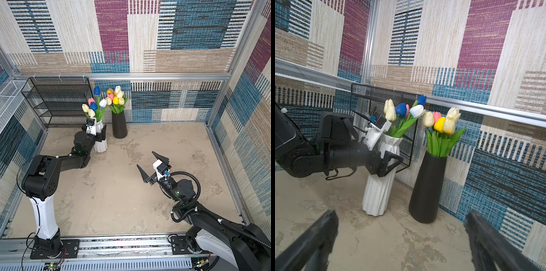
depth at the white ribbed vase @ (377, 194) (cm) ... 46.6
camera range to the black tapered vase @ (427, 187) (cm) ... 48.0
the white ribbed vase @ (377, 194) left-right offset (cm; count right as positive) ... -7.0
the black tapered vase @ (427, 187) horizontal side vs hand ... right
